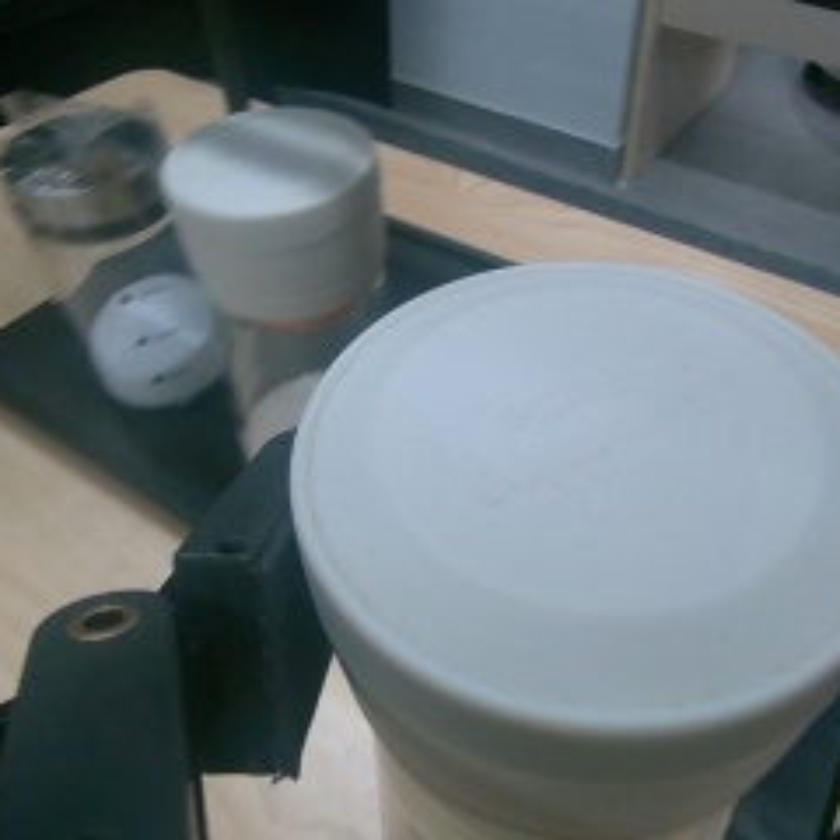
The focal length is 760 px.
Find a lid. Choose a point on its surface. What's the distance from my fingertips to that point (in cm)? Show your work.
Where the fingertips would meet: at (559, 464), depth ~ 11.2 cm
Lid: at (271, 169), depth ~ 21.4 cm
Forward = object depth - fingertip depth = 21.4 - 11.2 = 10.2 cm
Right of the fingertips ~ -7.3 cm
Down from the fingertips ~ -7.7 cm
Total distance = sqrt(forward**2 + right**2 + down**2) = sqrt(10.2**2 + (-7.3)**2 + (-7.7)**2) = 14.7 cm
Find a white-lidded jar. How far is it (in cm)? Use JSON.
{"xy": [600, 474], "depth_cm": 7.1}
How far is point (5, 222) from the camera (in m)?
0.461
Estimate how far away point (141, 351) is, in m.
0.326
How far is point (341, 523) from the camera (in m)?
0.068
